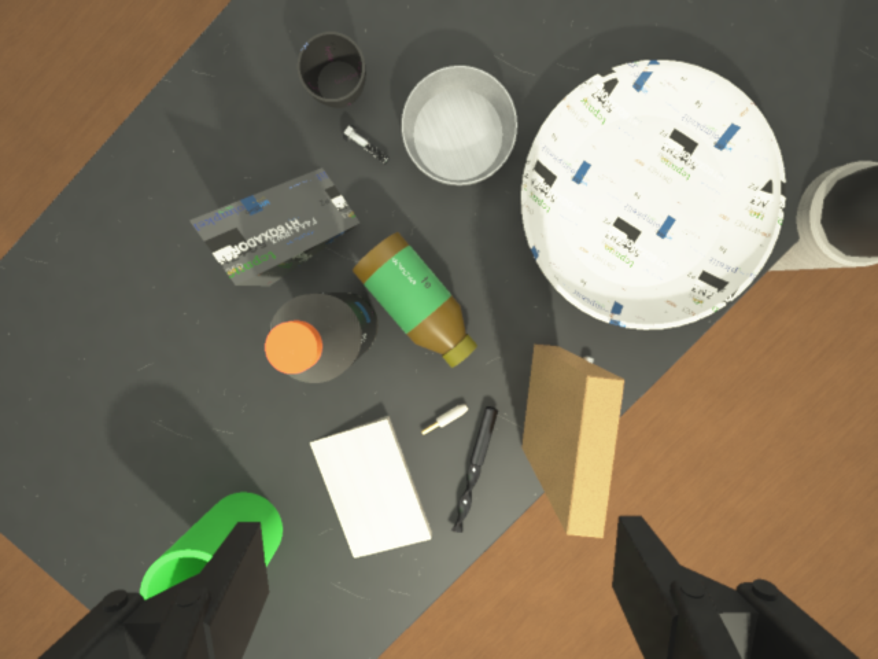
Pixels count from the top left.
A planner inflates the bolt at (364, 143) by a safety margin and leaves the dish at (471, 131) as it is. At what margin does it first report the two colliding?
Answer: 2.0 cm
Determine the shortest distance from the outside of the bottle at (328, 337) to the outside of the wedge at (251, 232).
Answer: 3.7 cm
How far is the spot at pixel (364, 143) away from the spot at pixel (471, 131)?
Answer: 9.4 cm
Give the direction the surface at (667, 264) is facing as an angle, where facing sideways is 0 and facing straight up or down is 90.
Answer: 90°
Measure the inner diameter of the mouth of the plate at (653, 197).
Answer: 21.4 cm
